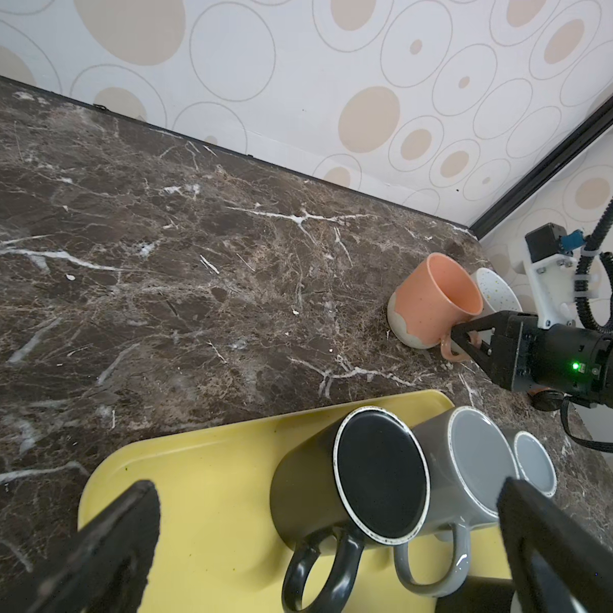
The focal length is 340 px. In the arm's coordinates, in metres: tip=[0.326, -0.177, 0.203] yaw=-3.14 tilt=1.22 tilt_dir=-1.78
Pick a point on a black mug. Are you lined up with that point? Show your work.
Black mug: pixel (350, 488)
Where the gripper would land if it went straight down: (176, 571)
Offset right in the image ~ 0.073 m
Offset up in the image ~ 0.033 m
Image right, in the arm's axes = (cos(yaw), sin(yaw)) = (cos(-3.14), sin(-3.14)) = (-1.000, -0.002)
Image up, in the arm's axes = (-sin(yaw), cos(yaw)) = (0.002, -1.000)
Move = offset right * image right + offset up * image up = 0.073 * (-1.000, -0.002) + 0.033 * (0.002, -1.000) = (-0.073, -0.033) m
New position = tip + move = (0.326, -0.177) + (-0.073, -0.033) = (0.253, -0.210) m
Length of the move = sqrt((-0.073)**2 + (-0.033)**2) = 0.080 m
Lined up (within 0.02 m)? 0.080 >= 0.02, so no
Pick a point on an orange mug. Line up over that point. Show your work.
Orange mug: pixel (434, 301)
Where the gripper would land if it went straight down: (176, 571)
Offset right in the image ~ 0.206 m
Offset up in the image ~ 0.240 m
Image right, in the arm's axes = (cos(yaw), sin(yaw)) = (cos(-3.14), sin(-3.14)) = (-1.000, -0.002)
Image up, in the arm's axes = (-sin(yaw), cos(yaw)) = (0.002, -1.000)
Move = offset right * image right + offset up * image up = 0.206 * (-1.000, -0.002) + 0.240 * (0.002, -1.000) = (-0.206, -0.240) m
New position = tip + move = (0.326, -0.177) + (-0.206, -0.240) = (0.120, -0.417) m
Length of the move = sqrt((-0.206)**2 + (-0.240)**2) = 0.316 m
Lined up before the move (within 0.02 m)? 0.316 >= 0.02, so no
